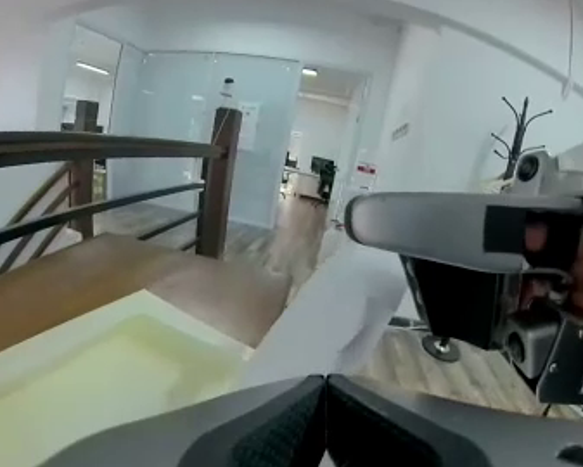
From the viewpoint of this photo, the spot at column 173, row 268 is 614 mm away.
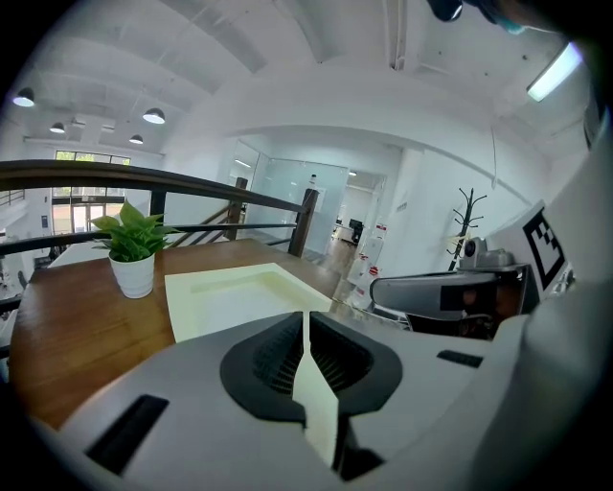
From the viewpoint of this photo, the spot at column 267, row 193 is 4185 mm away.
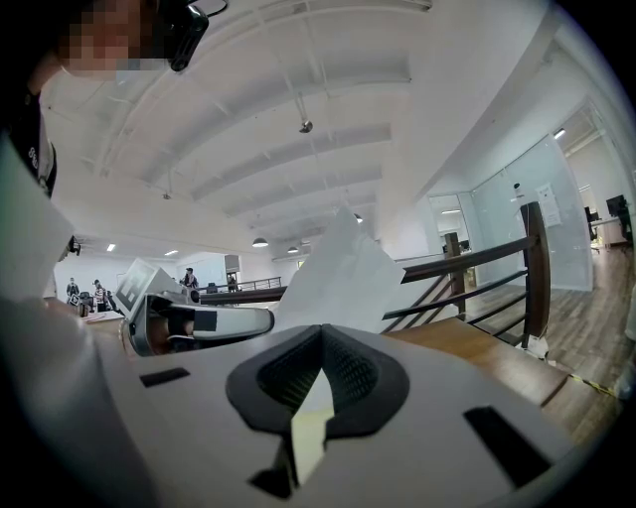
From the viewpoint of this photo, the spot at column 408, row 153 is 2326 mm away.
